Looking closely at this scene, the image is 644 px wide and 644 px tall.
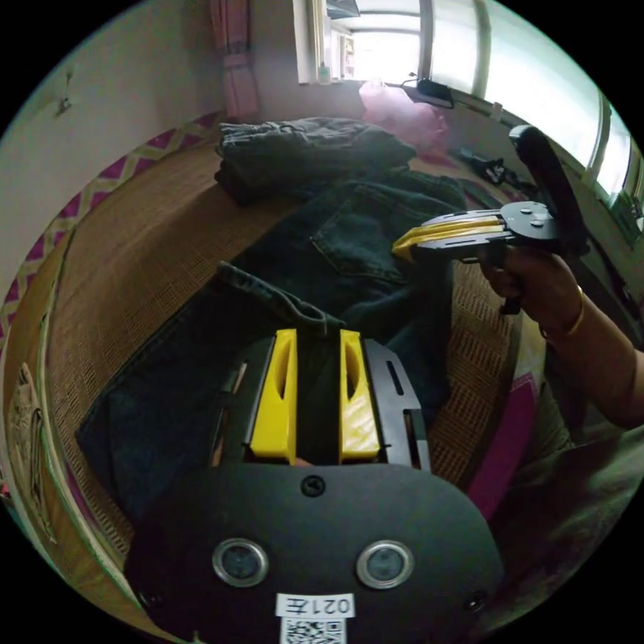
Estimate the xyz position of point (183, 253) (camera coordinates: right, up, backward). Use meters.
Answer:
(-0.353, 0.177, -0.443)

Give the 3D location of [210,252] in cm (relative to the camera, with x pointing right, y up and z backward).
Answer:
(-26.4, 16.7, -43.5)

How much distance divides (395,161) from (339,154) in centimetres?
16.9

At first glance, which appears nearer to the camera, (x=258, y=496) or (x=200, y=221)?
(x=258, y=496)

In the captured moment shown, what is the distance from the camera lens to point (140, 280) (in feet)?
1.349

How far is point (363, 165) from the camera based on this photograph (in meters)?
0.460

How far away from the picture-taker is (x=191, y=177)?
0.729m

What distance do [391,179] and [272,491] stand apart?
549 millimetres

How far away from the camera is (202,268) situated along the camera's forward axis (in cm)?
41.1

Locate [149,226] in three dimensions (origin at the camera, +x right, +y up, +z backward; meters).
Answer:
(-0.623, 0.353, -0.542)

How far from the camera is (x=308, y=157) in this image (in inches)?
16.99

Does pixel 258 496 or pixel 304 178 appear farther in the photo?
pixel 304 178

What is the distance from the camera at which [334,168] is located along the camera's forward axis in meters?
0.456

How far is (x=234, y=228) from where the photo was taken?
0.475 meters

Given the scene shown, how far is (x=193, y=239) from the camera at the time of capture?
468 mm

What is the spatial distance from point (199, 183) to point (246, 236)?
54.7 centimetres

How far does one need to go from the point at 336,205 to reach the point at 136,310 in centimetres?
50.4

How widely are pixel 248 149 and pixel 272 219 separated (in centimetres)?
21.5

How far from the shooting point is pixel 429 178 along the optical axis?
0.384m

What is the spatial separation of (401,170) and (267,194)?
1.180 ft
